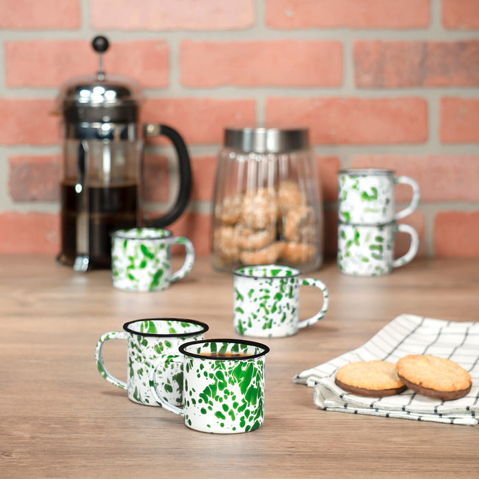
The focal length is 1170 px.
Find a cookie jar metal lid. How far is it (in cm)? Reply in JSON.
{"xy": [266, 139], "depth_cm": 133.4}
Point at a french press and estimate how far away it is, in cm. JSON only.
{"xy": [107, 165], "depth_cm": 137.1}
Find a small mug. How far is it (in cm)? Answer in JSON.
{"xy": [219, 384], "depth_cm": 88.5}
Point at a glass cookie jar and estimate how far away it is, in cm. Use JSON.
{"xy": [267, 200], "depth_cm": 132.8}
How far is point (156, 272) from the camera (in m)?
1.264
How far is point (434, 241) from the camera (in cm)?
148.6
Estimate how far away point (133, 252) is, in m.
1.259
